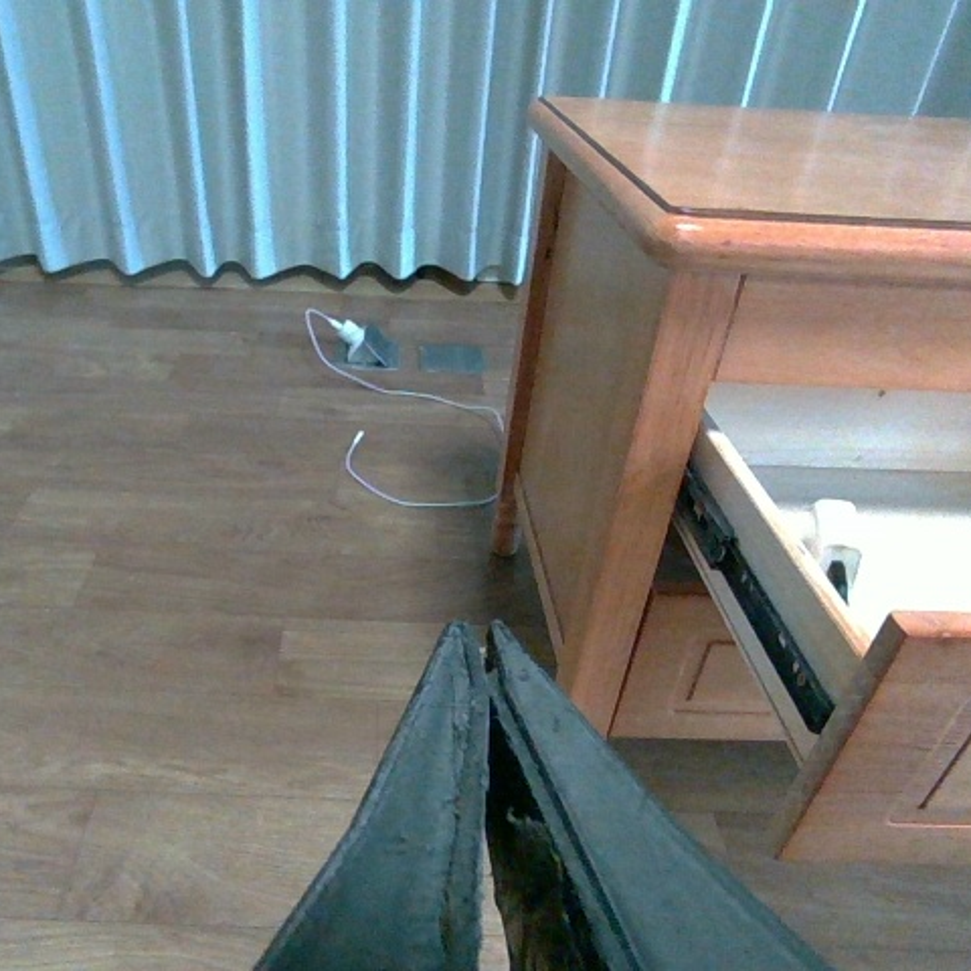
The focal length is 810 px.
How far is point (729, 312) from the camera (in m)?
0.41
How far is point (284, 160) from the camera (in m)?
1.61
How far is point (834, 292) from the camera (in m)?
0.41
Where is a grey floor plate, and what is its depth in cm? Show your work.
Pixel: (450, 359)
Edges: (421, 359), (482, 359)
Size in the image = 482 − 421 = 61 px
Actual size ≈ 11.1 cm
Depth = focal length × actual size / size in the image = 810 × 11.1 / 61 = 147.4 cm
